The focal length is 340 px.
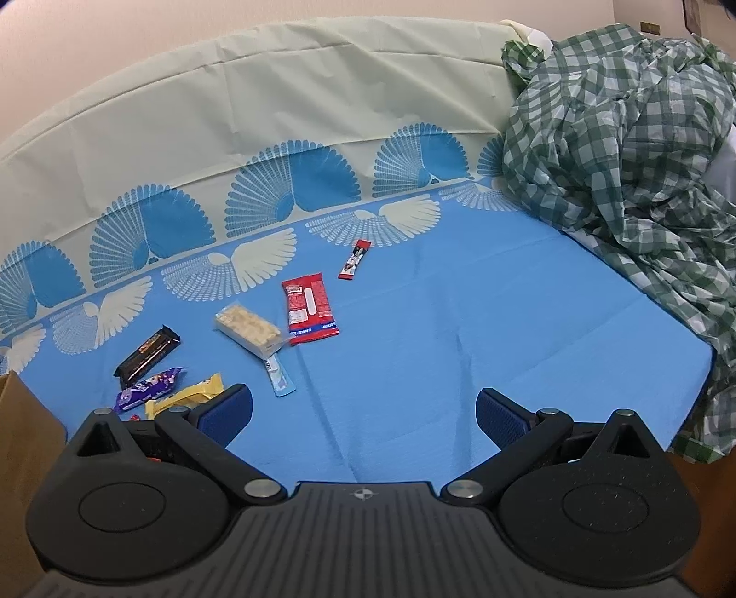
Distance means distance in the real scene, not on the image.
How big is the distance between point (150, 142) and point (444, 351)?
611 millimetres

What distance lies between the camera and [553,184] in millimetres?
566

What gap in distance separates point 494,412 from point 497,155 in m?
0.83

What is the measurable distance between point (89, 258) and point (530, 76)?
1.11 m

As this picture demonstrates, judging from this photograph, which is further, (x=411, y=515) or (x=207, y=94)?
(x=207, y=94)

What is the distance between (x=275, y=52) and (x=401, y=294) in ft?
1.70

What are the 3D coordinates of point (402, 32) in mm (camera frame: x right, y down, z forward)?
(85, -607, 576)

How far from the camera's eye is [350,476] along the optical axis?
29.5 centimetres

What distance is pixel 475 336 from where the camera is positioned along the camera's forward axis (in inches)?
16.39

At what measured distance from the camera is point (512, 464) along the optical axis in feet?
0.21

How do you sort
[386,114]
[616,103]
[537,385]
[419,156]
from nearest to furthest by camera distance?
1. [537,385]
2. [616,103]
3. [386,114]
4. [419,156]

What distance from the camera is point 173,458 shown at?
7.5 centimetres

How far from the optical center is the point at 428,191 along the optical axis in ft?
2.37

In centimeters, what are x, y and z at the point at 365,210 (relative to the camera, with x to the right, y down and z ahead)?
(0.2, -19.8, 68.5)

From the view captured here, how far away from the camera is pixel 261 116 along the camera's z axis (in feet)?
1.81

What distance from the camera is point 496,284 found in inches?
19.22

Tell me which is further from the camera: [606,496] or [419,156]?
[419,156]

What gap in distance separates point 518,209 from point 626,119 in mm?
320

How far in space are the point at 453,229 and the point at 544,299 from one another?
235 mm

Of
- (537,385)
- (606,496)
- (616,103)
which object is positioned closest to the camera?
(606,496)

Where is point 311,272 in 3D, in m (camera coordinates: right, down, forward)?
(-0.087, -0.059, 0.560)

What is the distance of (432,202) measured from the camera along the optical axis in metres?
0.70

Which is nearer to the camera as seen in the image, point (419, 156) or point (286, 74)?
point (286, 74)
